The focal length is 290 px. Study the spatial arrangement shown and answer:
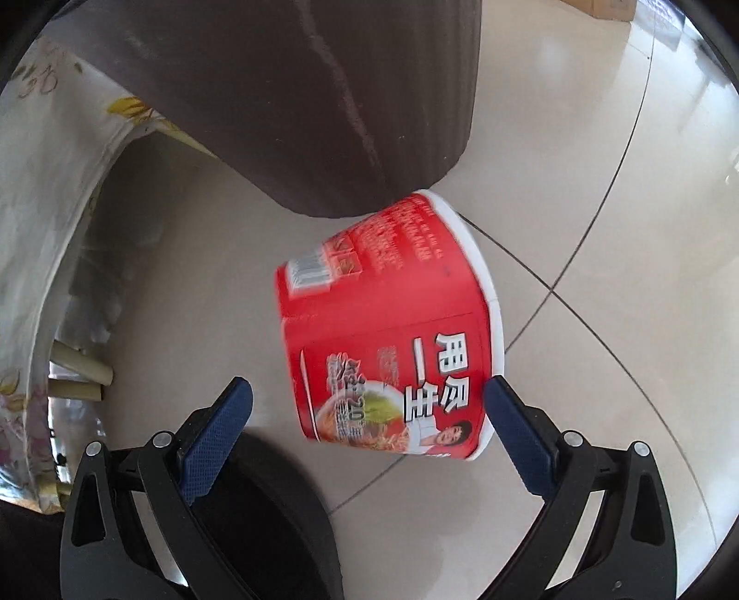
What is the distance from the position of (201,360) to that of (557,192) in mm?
277

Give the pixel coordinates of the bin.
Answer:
[324,93]

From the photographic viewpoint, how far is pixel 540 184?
0.144 metres

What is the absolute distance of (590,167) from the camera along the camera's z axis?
5.34 inches

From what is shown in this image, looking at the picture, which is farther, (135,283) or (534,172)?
(135,283)

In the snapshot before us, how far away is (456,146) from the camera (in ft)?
0.446

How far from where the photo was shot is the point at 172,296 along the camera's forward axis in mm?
213

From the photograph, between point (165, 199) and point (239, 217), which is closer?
point (239, 217)

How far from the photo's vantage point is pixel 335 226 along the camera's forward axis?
177 millimetres

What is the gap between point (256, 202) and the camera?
0.666 ft

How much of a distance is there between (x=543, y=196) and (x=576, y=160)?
48 millimetres

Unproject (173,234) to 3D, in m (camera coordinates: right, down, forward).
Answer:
(-0.198, -0.068, 0.232)

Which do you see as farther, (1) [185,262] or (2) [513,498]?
(1) [185,262]

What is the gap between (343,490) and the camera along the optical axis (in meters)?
0.146

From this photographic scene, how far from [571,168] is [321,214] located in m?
0.171

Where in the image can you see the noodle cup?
(393, 333)

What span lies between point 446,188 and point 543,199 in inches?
2.44

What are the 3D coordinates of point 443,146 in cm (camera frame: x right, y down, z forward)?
(3.7, -7.9, 12.6)

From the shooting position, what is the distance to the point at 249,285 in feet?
0.617
